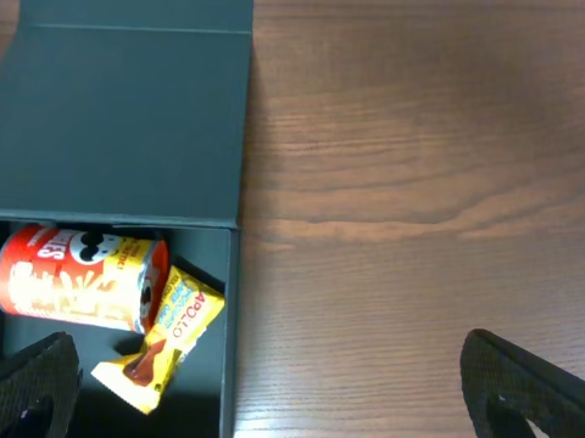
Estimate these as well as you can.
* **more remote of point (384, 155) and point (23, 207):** point (384, 155)
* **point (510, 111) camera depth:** 0.35 metres
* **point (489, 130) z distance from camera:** 0.35 metres
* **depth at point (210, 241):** 0.33 metres
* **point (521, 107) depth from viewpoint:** 0.35 metres
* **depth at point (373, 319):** 0.34 metres
